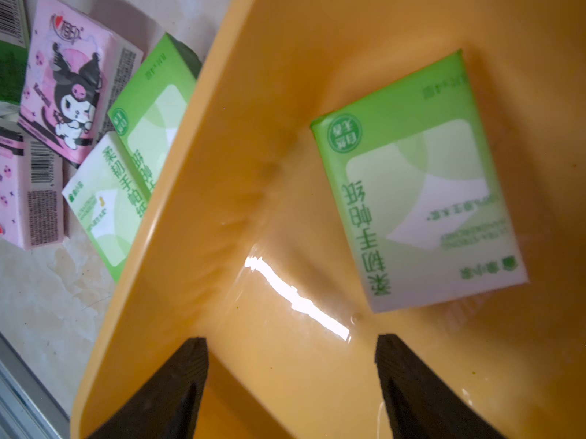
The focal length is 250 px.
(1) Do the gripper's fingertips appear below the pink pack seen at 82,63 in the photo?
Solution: Yes.
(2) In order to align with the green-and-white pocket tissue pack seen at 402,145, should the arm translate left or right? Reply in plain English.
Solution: To center on the green-and-white pocket tissue pack seen at 402,145, the arm must translate right.
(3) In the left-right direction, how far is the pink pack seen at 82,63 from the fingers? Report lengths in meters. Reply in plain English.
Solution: The lateral move that lines the hand up with the pink pack seen at 82,63 is 0.111 meters to the left.
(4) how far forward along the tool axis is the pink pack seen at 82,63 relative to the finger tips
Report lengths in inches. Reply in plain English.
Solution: The approach depth from the fingertips to the pink pack seen at 82,63 is about 3.5 inches.
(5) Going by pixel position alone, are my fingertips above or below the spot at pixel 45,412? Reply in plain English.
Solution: The fingertips appear above the spot at pixel 45,412 in the image.
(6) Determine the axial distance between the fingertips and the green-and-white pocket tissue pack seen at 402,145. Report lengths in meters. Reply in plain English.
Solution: The forward offset of the green-and-white pocket tissue pack seen at 402,145 from the gripper's fingertips along the approach axis is 0.023 meters.
